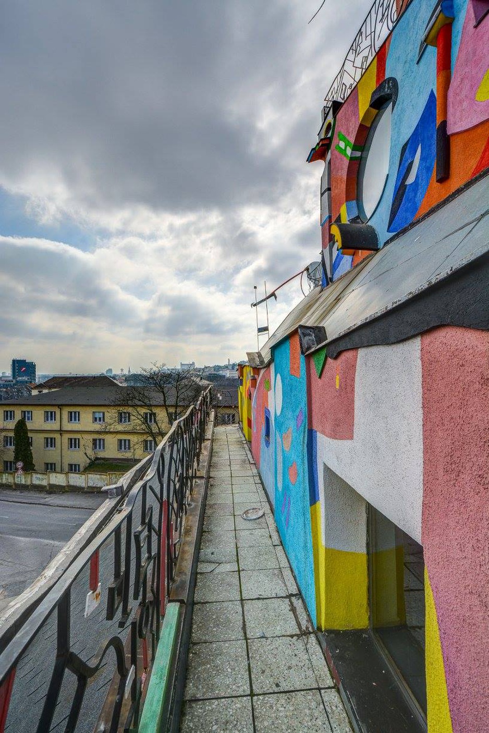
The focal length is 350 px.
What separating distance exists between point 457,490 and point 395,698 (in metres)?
2.29

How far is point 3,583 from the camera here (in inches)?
525

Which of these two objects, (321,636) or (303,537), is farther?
(303,537)

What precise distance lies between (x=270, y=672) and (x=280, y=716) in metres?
0.35

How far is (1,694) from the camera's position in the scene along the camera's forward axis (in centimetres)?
84

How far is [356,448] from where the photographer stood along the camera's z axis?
222cm

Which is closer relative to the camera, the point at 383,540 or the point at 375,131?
the point at 383,540

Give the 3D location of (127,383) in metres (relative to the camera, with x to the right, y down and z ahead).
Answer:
(-19.64, 2.86, 58.44)

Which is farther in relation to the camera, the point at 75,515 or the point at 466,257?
the point at 75,515

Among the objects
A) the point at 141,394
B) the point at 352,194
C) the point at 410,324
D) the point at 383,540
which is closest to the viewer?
the point at 410,324

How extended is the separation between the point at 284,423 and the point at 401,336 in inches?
125

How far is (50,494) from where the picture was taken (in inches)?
965

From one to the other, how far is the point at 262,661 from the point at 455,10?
510 cm

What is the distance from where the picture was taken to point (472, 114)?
225 cm

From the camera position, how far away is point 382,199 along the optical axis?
3.61 meters

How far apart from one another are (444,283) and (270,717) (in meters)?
3.07

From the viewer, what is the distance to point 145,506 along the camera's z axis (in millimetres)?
2275

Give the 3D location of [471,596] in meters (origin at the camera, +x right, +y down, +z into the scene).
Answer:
(0.80, 0.81, 1.23)

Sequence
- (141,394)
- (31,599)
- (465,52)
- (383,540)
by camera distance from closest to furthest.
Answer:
(31,599)
(465,52)
(383,540)
(141,394)

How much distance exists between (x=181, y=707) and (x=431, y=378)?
115 inches

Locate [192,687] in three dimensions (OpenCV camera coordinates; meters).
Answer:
(-0.40, 2.47, 2.67)

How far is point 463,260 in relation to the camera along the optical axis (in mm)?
1168

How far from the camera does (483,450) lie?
1.15m
